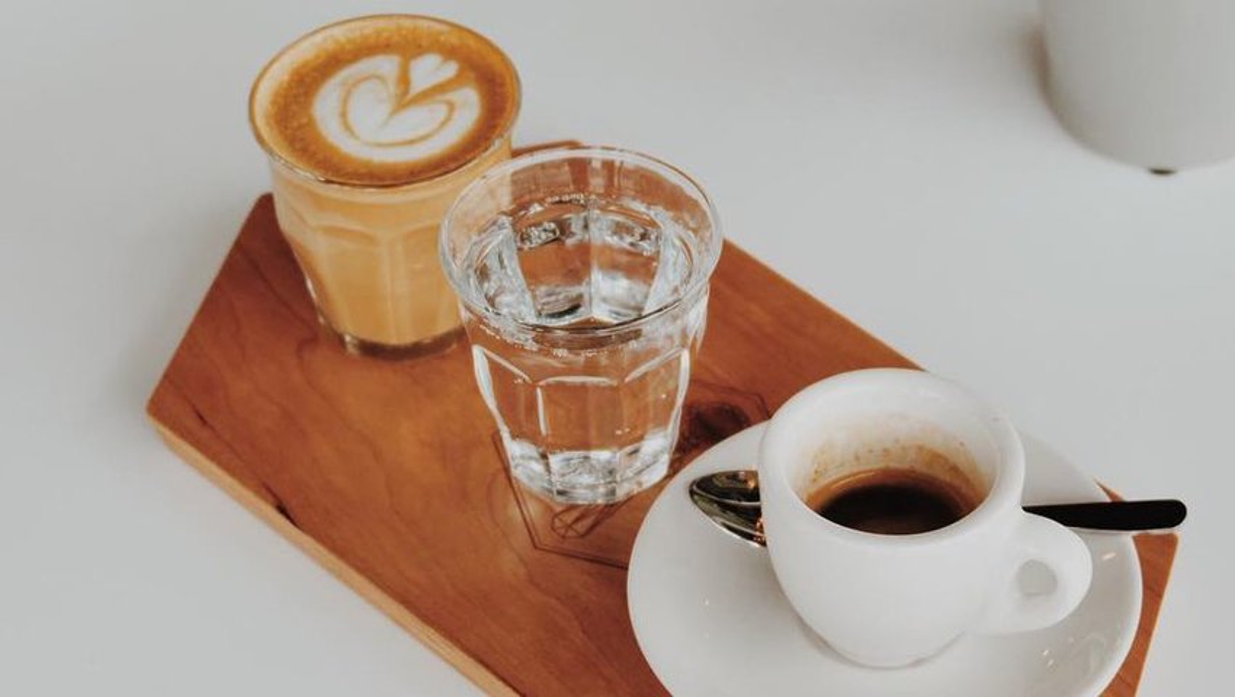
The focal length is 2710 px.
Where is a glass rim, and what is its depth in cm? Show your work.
Location: (586, 154)
Opposite edges: (438, 247), (719, 227)
Size in pixels = sqrt((719 - 438)^2 + (247 - 227)^2) = 282 px
Real size: about 7.0 cm
Distance from the camera = focal length * real size / size in pixels = 2710 * 7.0 / 282 = 67.3 cm
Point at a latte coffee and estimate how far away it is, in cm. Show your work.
Location: (381, 166)
Opposite edges: (363, 352), (393, 15)
Size in pixels = sqrt((393 - 363)^2 + (352 - 15)^2) = 338 px
Real size: about 8.9 cm
Distance from the camera = focal length * real size / size in pixels = 2710 * 8.9 / 338 = 71.4 cm
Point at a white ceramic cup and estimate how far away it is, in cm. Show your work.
Location: (907, 567)
Opposite edges: (773, 418), (1049, 625)
Size in pixels = sqrt((1049 - 773)^2 + (625 - 418)^2) = 345 px
Real size: about 7.8 cm
Distance from the camera = focal length * real size / size in pixels = 2710 * 7.8 / 345 = 61.3 cm
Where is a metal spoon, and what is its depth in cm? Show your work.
Location: (1087, 517)
Opposite edges: (690, 500), (1183, 517)
Size in pixels = sqrt((1183 - 690)^2 + (517 - 500)^2) = 493 px
Real size: about 11.9 cm
Distance from the camera = focal length * real size / size in pixels = 2710 * 11.9 / 493 = 65.4 cm
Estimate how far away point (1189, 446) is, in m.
0.72
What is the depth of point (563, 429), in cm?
68.1
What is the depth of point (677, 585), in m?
0.65
